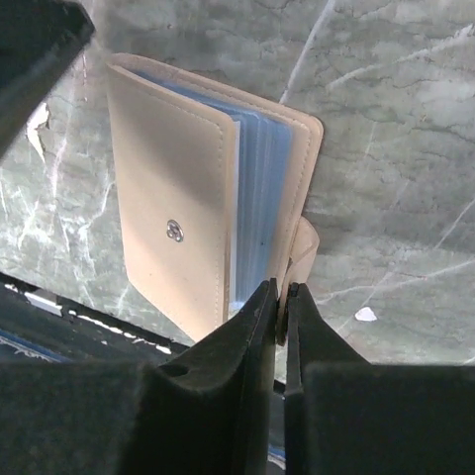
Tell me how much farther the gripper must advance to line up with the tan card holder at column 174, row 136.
4 centimetres
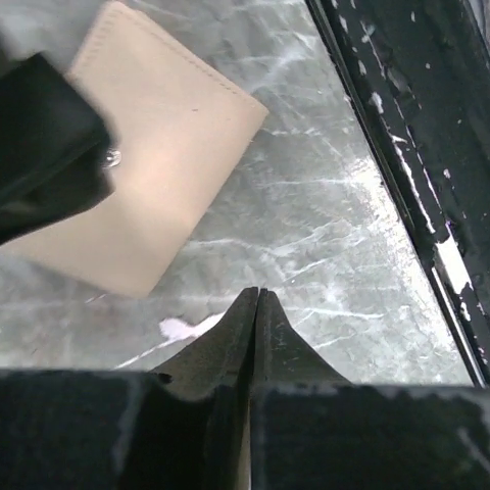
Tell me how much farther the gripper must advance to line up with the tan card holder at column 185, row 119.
8 centimetres
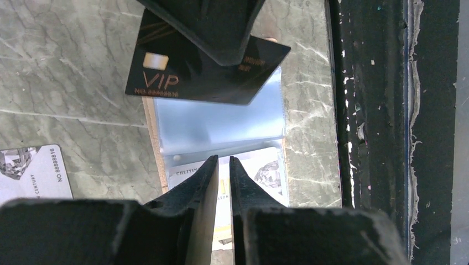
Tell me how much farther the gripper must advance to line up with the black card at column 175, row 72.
2 centimetres
